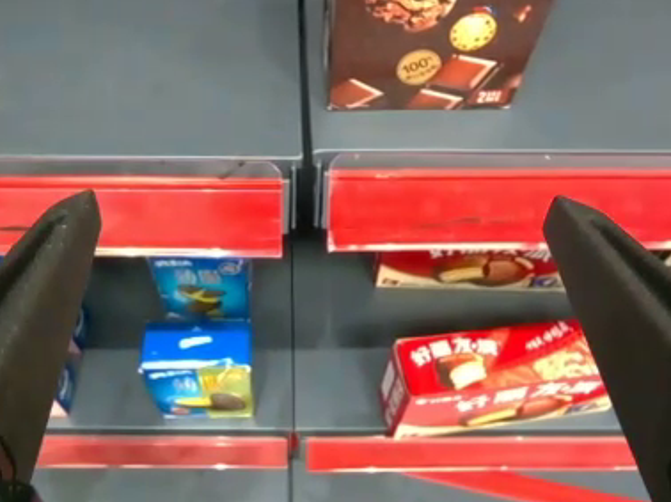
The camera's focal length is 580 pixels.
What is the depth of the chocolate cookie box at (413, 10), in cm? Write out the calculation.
Physical size ≈ 9.2 cm
Edge pixels: (327, 10), (547, 10)
Apparent size = 547 − 327 = 220 px
Depth = focal length × physical size / apparent size = 580 × 9.2 / 220 = 24.3 cm
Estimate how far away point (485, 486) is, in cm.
80.7
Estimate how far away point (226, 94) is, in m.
0.295
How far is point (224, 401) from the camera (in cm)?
55.2
